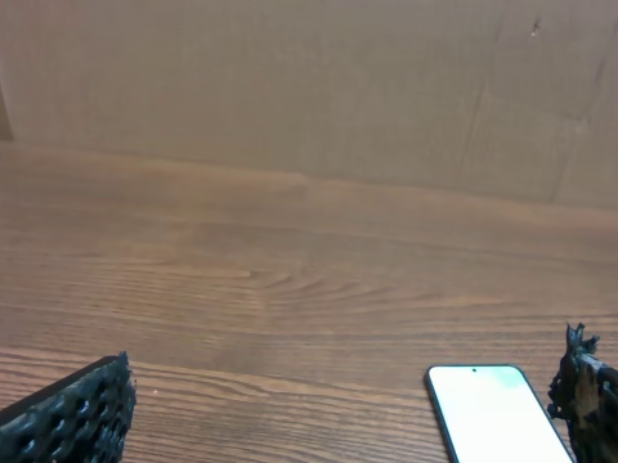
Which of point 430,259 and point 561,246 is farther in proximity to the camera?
point 561,246

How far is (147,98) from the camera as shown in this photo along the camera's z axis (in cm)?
60.5

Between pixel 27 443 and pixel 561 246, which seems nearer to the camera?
pixel 27 443

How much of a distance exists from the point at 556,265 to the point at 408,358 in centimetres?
24.6

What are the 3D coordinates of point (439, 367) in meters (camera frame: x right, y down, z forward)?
(0.099, 0.103, 0.311)

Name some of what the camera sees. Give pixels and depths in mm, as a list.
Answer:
- brown cardboard wall (305,89): 574 mm

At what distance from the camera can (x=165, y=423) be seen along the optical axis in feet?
0.87

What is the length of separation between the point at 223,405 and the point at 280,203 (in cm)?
30.2

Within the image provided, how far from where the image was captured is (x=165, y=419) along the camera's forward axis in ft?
0.88

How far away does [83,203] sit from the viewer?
0.51 meters

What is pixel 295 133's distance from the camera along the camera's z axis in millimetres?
604

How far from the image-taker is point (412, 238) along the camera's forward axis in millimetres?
483

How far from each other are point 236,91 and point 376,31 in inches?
8.08

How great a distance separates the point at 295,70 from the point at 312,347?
0.39 m

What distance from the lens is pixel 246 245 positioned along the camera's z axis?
45.0cm

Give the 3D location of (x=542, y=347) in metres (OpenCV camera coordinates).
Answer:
(0.197, 0.098, 0.340)

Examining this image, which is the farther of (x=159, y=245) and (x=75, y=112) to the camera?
(x=75, y=112)

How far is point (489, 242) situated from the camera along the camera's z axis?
489 mm
